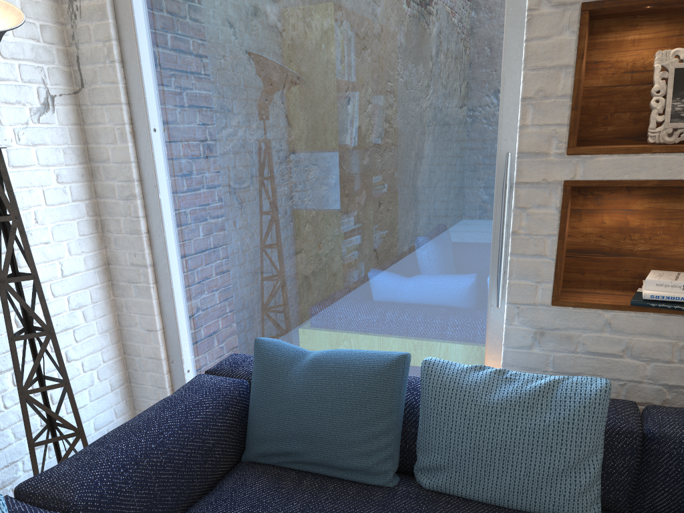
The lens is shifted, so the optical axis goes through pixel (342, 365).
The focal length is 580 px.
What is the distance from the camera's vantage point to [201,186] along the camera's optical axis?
2.45 meters

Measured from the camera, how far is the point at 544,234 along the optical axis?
174 centimetres

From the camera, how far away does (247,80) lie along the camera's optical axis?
221 cm

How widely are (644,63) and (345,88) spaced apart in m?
0.96

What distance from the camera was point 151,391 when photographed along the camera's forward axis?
285cm

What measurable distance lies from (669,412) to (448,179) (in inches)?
41.2

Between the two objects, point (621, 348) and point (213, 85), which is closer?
point (621, 348)

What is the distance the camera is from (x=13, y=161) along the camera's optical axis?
2.19 meters

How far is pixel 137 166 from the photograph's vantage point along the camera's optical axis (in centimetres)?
246

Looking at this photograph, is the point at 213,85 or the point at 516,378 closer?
the point at 516,378

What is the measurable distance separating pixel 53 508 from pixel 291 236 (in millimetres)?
1406

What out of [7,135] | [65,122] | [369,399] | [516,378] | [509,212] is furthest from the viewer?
[65,122]

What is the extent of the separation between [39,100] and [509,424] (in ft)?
7.00

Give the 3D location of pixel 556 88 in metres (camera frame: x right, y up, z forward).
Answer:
(0.59, 0.76, 1.60)

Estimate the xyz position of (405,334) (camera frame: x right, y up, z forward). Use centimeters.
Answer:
(26, 12, 233)

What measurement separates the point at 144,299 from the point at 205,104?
890 millimetres

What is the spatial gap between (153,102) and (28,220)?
69 centimetres

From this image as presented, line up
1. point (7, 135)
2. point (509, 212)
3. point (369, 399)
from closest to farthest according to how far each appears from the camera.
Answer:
point (369, 399) < point (509, 212) < point (7, 135)

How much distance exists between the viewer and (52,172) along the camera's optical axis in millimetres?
2354

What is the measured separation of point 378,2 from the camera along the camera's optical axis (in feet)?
6.38

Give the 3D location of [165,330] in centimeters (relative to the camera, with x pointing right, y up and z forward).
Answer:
(-82, 16, 273)

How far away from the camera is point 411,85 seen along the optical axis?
1996 millimetres

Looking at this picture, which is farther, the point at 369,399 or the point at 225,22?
the point at 225,22
